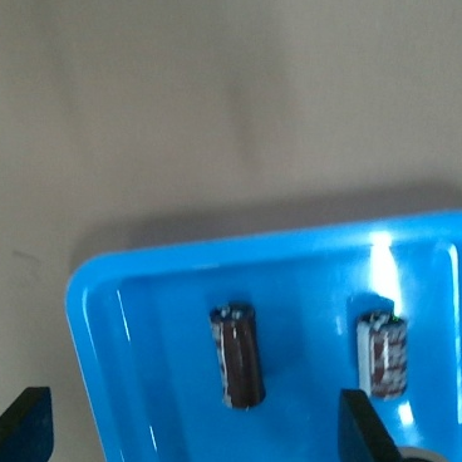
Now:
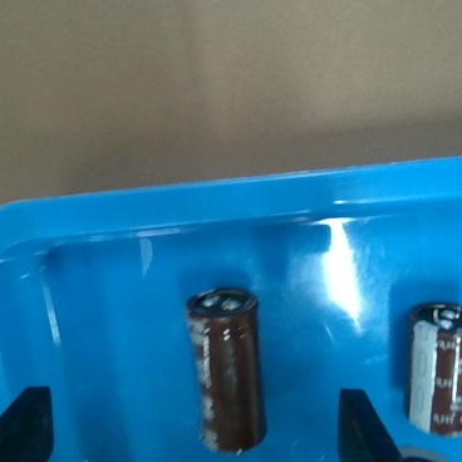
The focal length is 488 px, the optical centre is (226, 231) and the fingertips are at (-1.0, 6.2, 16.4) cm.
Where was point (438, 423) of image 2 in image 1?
[376, 390]
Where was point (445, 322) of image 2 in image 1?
[377, 323]
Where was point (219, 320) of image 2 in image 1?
[229, 324]
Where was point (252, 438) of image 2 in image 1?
[255, 399]
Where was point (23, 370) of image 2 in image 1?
[109, 359]
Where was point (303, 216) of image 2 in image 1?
[284, 258]
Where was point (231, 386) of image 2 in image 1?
[239, 366]
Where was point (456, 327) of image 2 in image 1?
[382, 327]
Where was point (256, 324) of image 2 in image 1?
[254, 325]
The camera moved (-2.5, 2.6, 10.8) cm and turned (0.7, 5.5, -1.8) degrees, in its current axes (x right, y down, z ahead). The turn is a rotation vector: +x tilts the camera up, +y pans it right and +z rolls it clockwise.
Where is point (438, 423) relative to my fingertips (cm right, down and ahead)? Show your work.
In image 1: (376, 390)
Lens distortion: small
Without the rotation = (376, 390) rotated by (-0.7, -5.5, 1.8) degrees = (322, 397)
Shift in x = 322 - 438 = -116 px
Pixels from centre = 322 - 226 = 96 px
Depth = (focal length × move right - pixels from centre × move ahead) / shift = (488 × (-2.5) - 96 × 10.8) / (-116) = (-1220 - 1036.8) / (-116) = -2256.8 / (-116) = 19.5 cm
Right of the camera ≈ 8.6 cm
Down from the camera ≈ 7.8 cm
Offset = (right, down, depth) - fingertips = (8.6, 7.8, 19.5) - (-1.0, 6.2, 16.4) = (9.6, 1.6, 3.1) cm
Between the fingers? no
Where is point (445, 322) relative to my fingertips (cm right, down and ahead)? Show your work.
In image 1: (377, 323)
Lens distortion: small
Without the rotation = (377, 323) rotated by (-0.7, -5.5, 1.8) degrees = (324, 331)
Shift in x = 324 - 445 = -121 px
Pixels from centre = 324 - 226 = 98 px
Depth = (focal length × move right - pixels from centre × move ahead) / shift = (488 × (-2.5) - 98 × 10.8) / (-121) = (-1220 - 1058.4) / (-121) = -2278.4 / (-121) = 18.8 cm
Right of the camera = (x - centre x) × depth / focal length = (445 - 226) × 18.8 / 488 = 8.4 cm
Down from the camera = (y - centre y) × depth / focal length = (322 - 231) × 18.8 / 488 = 3.5 cm
Offset = (right, down, depth) - fingertips = (8.4, 3.5, 18.8) - (-1.0, 6.2, 16.4) = (9.4, -2.7, 2.4) cm
Between the fingers? no
